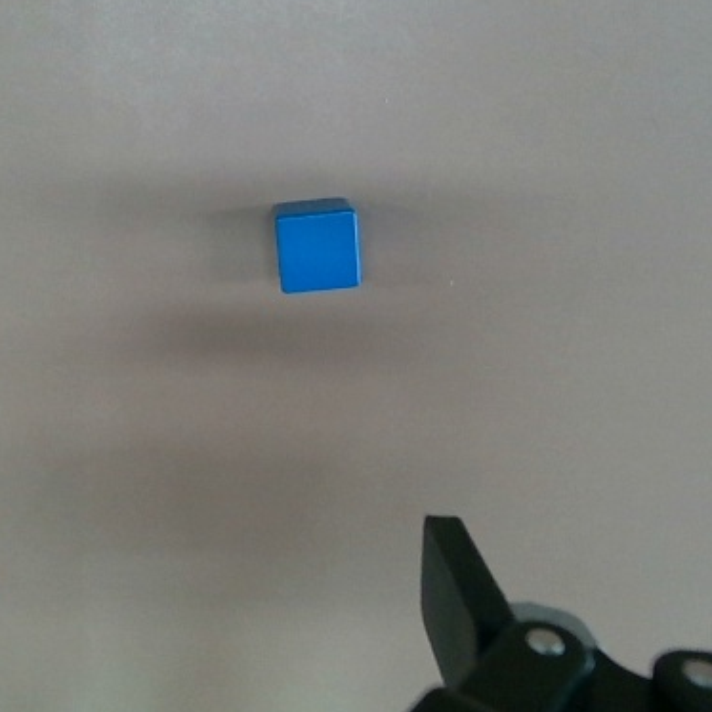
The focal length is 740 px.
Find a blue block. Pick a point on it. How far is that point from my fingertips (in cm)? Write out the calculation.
Where the fingertips would meet: at (212, 529), depth ≈ 16.4 cm
Blue block: at (317, 230), depth ≈ 45.6 cm
Ahead = object depth - fingertip depth = 45.6 - 16.4 = 29.2 cm
Right of the fingertips ≈ 4.6 cm
Down from the fingertips ≈ -7.9 cm
Straight-line distance = √(ahead² + right² + down²) = √(29.2² + 4.6² + (-7.9)²) = 30.6 cm
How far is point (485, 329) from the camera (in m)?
0.52
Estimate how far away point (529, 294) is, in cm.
51.7
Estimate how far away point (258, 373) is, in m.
0.53
